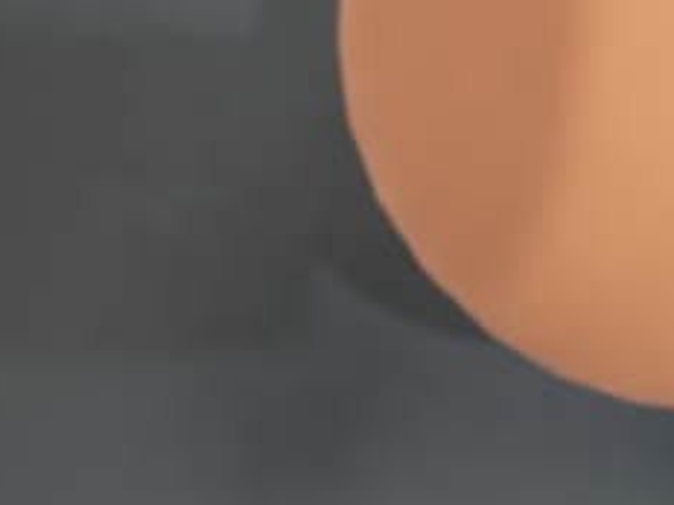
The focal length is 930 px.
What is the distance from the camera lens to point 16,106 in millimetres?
140

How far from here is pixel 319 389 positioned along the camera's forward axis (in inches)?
5.65

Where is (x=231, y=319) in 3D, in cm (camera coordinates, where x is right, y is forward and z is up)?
(-1.5, 14.3, -1.0)

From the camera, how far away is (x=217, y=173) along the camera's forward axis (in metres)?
0.138

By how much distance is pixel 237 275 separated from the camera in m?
0.141

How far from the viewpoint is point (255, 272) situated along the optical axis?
0.461 ft

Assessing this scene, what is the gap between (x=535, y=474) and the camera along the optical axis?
0.463ft

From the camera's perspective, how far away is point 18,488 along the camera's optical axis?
15.5 cm

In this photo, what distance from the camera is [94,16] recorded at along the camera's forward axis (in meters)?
0.135

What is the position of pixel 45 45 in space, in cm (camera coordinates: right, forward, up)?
(-4.0, 13.7, 2.9)

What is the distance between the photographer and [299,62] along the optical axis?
13.1 cm
